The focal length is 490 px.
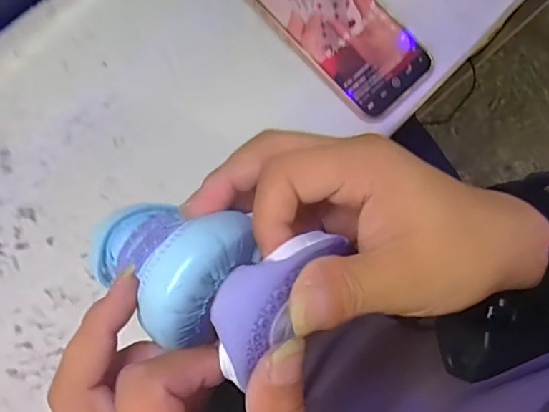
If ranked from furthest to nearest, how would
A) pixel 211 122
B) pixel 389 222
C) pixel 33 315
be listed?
pixel 211 122 → pixel 33 315 → pixel 389 222

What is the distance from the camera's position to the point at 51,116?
37.4 cm

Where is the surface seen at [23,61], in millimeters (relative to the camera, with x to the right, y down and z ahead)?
(-190, -110, 379)

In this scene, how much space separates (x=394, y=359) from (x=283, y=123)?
201mm

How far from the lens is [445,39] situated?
40.6cm

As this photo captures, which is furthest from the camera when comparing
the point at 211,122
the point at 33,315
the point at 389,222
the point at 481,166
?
the point at 481,166

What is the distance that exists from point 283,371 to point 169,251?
0.063m

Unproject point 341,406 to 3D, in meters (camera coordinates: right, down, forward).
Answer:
(0.049, 0.144, 0.360)

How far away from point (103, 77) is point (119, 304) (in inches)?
9.30

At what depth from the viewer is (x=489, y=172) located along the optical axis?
1204 millimetres

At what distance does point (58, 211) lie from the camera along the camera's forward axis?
368 mm

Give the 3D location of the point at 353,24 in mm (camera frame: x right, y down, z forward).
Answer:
(64, -146, 387)

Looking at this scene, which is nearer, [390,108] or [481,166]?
[390,108]

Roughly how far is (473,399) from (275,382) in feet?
0.572

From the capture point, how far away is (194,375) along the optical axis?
0.186 meters

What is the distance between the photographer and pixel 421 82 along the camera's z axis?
393 mm

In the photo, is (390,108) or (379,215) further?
(390,108)

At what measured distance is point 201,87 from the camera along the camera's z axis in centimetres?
39.3

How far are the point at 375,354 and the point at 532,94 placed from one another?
1.198 m

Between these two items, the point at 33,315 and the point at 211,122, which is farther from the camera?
the point at 211,122

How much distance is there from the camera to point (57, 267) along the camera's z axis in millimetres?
362

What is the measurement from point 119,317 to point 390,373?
0.232m

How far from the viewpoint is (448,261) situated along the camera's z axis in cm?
20.0
